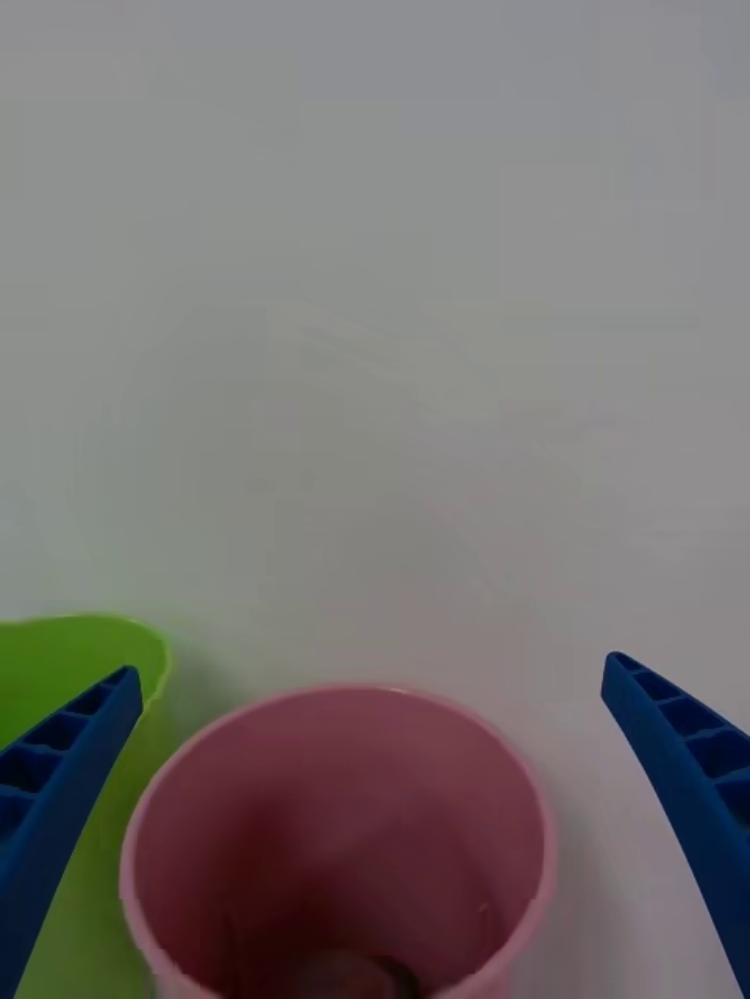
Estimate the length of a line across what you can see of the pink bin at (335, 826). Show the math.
Physical size: about 15.9 cm
Edge pixels: (125, 841), (555, 841)
Size in pixels = 555 - 125 = 430 px
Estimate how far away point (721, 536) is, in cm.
25.1
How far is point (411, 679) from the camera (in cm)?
34.6
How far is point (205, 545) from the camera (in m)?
0.39
